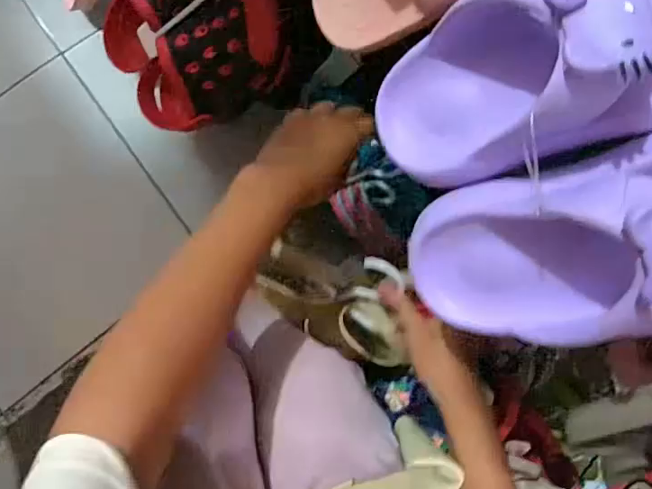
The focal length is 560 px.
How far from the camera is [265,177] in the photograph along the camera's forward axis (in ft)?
1.164

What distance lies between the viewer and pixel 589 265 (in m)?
0.268

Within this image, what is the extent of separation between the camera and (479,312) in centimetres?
29.9

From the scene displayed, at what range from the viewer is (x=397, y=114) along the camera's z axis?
312mm

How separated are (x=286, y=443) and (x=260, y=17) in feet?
1.209

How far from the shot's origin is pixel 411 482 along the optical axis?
1.167 feet

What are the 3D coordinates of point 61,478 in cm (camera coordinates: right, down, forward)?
(-11.4, 10.0, 20.5)

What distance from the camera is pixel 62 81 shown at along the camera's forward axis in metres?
0.772

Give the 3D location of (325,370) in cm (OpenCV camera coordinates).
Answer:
(0.0, 8.7, 37.5)

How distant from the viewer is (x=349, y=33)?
0.366 metres

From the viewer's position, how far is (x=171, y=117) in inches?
24.47

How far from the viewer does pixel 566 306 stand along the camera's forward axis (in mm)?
278

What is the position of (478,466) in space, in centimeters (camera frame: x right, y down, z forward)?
(11.6, 16.1, 37.5)
